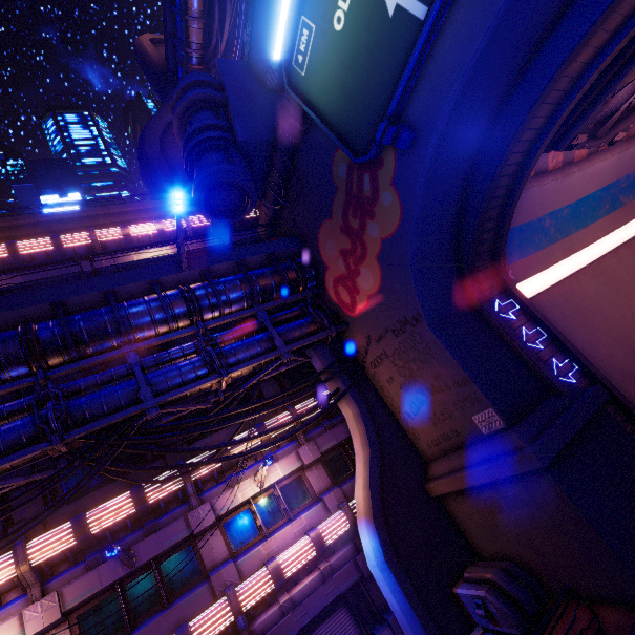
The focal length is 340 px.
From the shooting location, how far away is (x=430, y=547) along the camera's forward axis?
11754mm

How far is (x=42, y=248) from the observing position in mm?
16936

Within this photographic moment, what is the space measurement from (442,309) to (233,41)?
36341 millimetres

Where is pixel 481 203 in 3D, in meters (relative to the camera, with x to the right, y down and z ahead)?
(5.45, -3.81, 11.25)

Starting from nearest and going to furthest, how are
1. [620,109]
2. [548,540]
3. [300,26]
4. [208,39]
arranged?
[548,540], [300,26], [620,109], [208,39]

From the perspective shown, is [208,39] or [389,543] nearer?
[389,543]

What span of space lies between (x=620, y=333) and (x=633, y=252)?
5.74 m

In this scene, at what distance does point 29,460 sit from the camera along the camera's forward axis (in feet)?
31.6

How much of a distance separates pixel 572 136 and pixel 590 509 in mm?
11377

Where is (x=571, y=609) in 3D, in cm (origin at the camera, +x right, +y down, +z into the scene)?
(687, 789, 923)

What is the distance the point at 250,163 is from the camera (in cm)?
1503

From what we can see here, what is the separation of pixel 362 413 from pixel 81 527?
1055 cm

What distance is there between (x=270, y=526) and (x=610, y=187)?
909 inches

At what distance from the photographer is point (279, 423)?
15258mm

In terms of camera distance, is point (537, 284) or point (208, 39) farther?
point (208, 39)

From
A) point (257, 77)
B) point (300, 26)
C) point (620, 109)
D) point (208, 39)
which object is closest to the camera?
point (300, 26)

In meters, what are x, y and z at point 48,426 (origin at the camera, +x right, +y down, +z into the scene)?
(-7.85, 3.18, 9.71)

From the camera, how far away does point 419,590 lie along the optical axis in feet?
35.8

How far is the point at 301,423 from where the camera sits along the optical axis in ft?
51.4

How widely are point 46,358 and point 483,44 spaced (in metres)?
14.7

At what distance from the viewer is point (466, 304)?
12.5 meters

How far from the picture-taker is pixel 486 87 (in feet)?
29.2

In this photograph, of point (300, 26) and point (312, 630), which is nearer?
point (300, 26)
